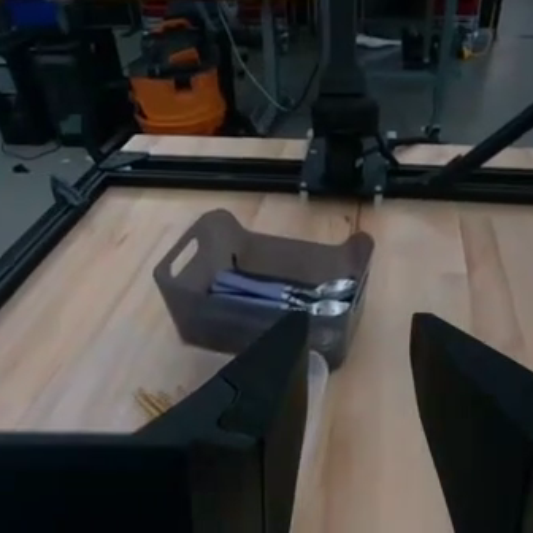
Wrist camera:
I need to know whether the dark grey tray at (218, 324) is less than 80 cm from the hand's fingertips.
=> yes
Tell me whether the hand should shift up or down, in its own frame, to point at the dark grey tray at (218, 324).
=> down
